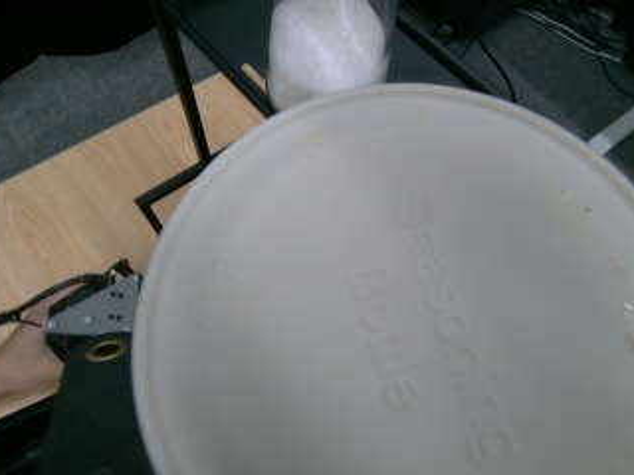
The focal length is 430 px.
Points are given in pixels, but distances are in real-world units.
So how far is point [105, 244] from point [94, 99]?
~3.6 feet
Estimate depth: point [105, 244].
~1.8 feet
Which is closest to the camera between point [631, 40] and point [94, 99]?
point [94, 99]
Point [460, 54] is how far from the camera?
~6.6 feet
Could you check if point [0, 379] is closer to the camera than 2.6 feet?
yes
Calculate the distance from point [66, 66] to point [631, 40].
~7.9 feet
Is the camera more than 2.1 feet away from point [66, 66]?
yes
